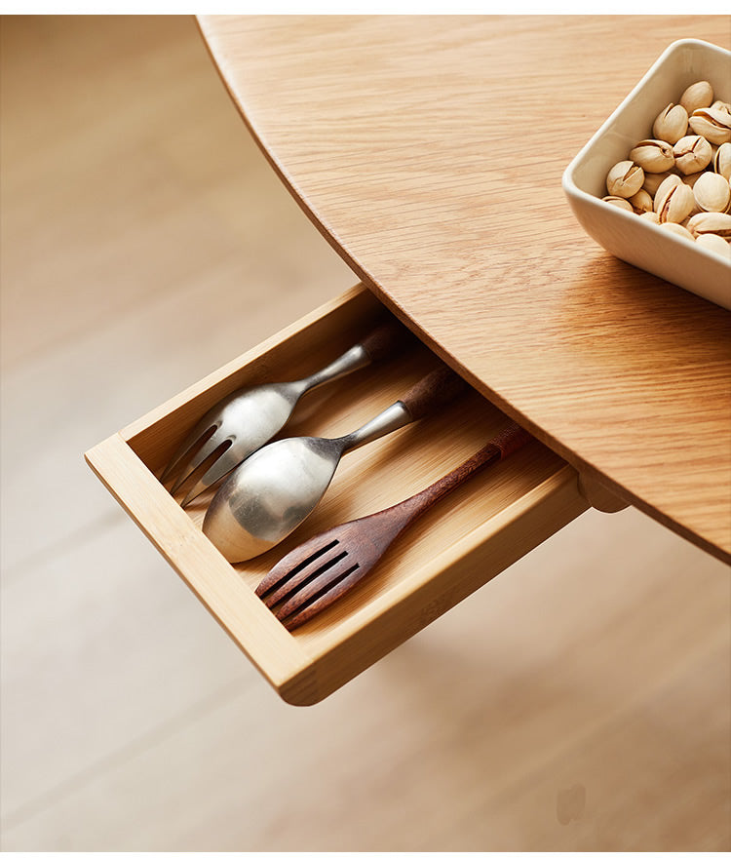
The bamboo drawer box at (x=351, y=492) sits 72 cm from the camera.
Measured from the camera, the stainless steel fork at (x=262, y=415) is 71 cm away.
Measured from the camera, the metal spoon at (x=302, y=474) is 69 cm away.
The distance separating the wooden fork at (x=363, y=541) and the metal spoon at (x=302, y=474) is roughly 4 cm.
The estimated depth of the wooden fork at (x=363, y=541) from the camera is 67 cm.
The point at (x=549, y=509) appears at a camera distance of 65 cm.
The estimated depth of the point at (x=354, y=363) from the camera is 73 cm.
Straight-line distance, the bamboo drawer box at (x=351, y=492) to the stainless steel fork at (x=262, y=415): 6 cm.
